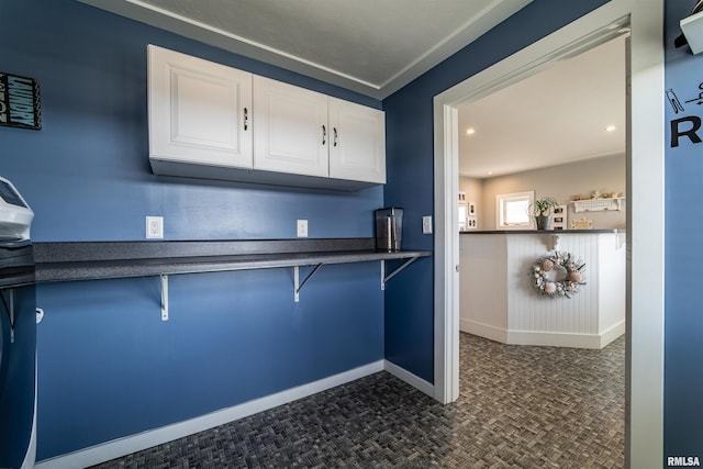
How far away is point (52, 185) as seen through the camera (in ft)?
4.39

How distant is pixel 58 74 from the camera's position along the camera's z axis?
1345 millimetres

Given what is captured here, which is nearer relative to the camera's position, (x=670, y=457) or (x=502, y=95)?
(x=670, y=457)

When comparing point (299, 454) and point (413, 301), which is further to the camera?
point (413, 301)

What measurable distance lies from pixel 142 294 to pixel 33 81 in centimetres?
108

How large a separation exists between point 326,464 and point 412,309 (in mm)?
1106

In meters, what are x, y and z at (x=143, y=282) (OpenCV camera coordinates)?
(-1.10, 0.25, 1.51)

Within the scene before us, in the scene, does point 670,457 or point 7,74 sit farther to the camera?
point 7,74

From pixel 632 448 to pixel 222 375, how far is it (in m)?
1.95

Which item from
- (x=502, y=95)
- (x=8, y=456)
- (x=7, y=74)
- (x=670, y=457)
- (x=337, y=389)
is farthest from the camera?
(x=502, y=95)

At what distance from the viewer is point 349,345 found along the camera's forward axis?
2215 mm

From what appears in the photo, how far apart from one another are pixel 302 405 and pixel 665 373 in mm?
1804

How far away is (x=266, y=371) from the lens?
185 centimetres

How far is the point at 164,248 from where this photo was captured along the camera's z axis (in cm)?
154

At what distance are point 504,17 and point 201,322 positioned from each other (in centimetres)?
236

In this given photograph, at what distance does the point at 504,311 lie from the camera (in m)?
2.96

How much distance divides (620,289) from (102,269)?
4327 mm

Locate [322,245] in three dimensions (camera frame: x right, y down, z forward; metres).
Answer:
(-0.21, 0.08, 2.09)

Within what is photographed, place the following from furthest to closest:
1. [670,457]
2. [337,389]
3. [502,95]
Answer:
[502,95] > [337,389] > [670,457]

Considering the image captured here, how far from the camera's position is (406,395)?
2.00 metres

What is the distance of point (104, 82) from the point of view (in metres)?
1.43

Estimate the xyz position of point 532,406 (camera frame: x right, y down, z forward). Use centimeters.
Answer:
(118, 112, 186)

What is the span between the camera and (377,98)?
2.41 metres
